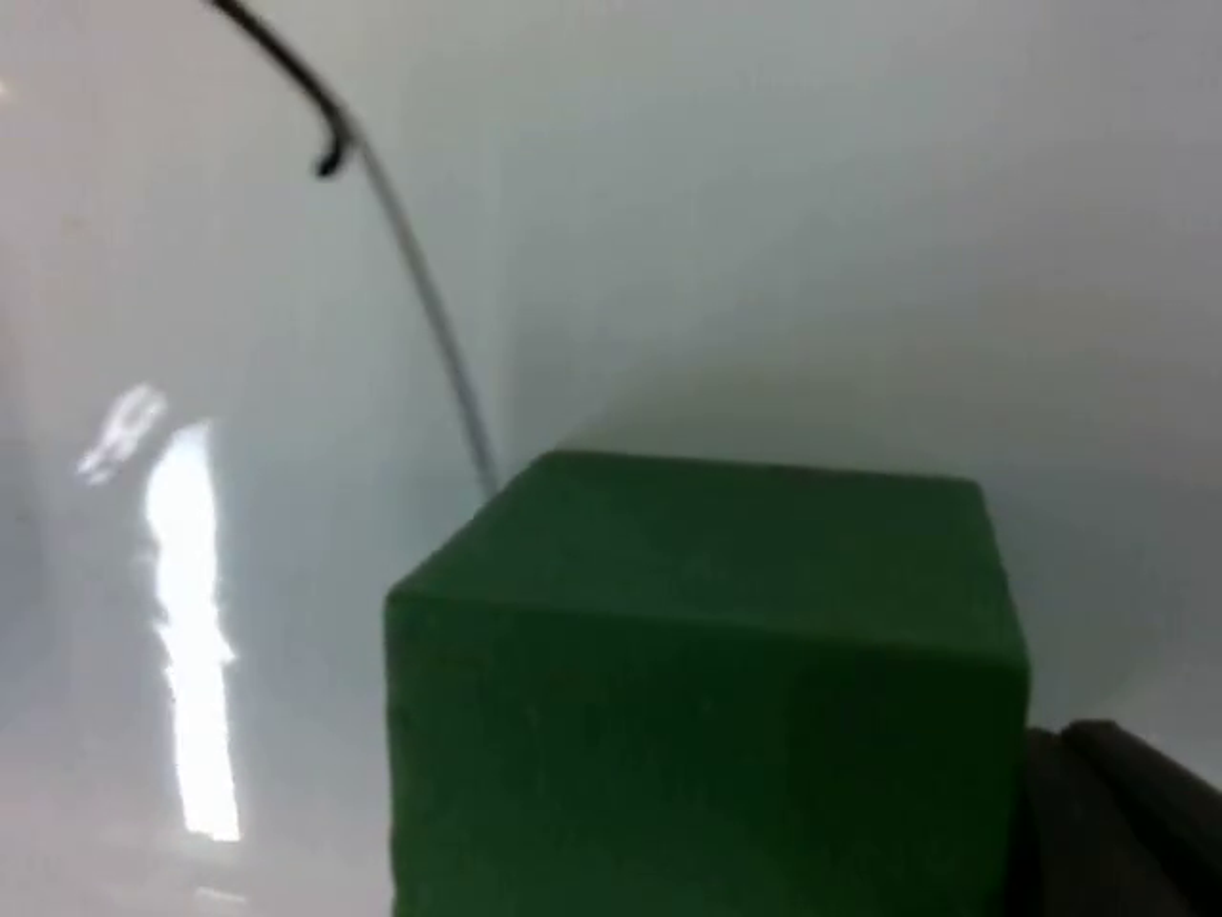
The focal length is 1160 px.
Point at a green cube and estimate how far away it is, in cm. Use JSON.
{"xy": [707, 688], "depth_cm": 9.7}
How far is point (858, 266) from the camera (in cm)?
13.1
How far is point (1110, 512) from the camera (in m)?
0.131
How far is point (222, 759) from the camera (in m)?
0.169
